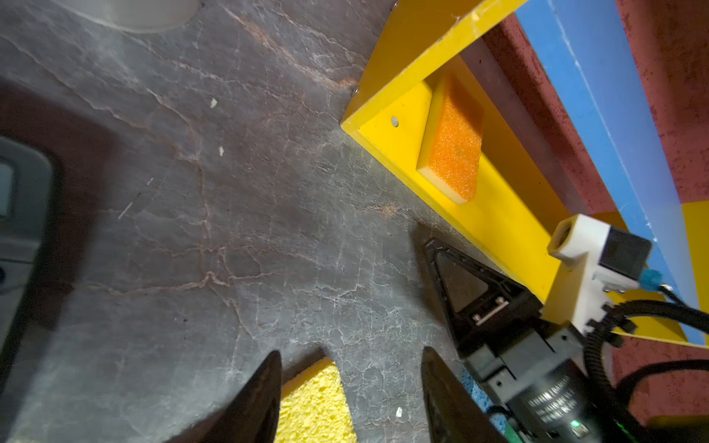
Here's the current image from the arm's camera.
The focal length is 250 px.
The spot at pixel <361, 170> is 0.0 centimeters above the table.
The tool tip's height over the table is 8.5 centimeters.
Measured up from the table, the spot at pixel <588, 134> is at 13.5 centimeters.
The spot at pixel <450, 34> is 10.6 centimeters above the table.
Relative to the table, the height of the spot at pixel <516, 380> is 9.1 centimeters.
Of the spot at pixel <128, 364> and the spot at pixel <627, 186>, the spot at pixel <128, 364> is lower.
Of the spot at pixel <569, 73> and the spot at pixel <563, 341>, the spot at pixel <569, 73> is higher.
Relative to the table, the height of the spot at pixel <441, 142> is 3.3 centimeters.
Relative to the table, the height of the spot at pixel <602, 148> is 13.8 centimeters.
